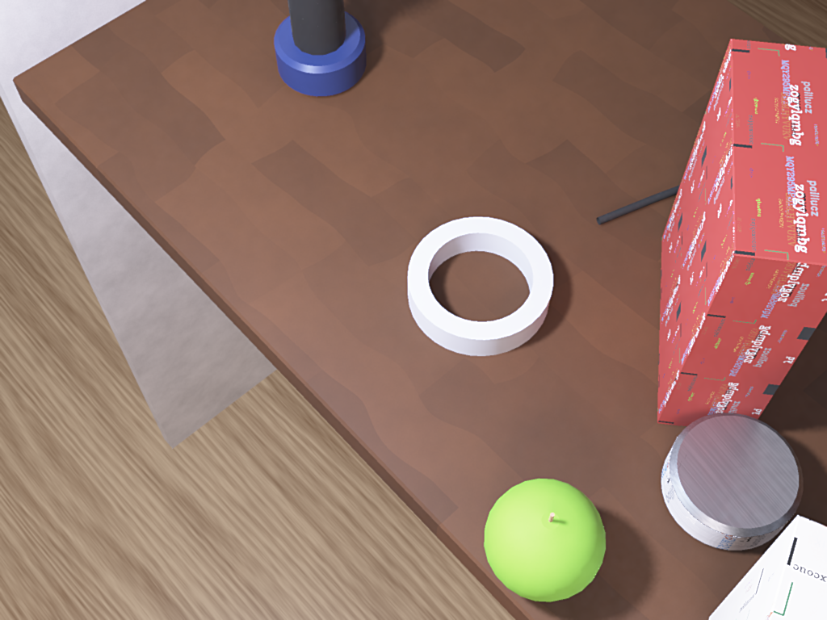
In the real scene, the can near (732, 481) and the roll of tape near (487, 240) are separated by twenty-five centimetres, point to point.
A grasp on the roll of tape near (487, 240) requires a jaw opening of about ten centimetres.
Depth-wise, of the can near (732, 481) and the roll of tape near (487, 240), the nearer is the can.
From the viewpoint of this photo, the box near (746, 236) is fifty-eight centimetres away.
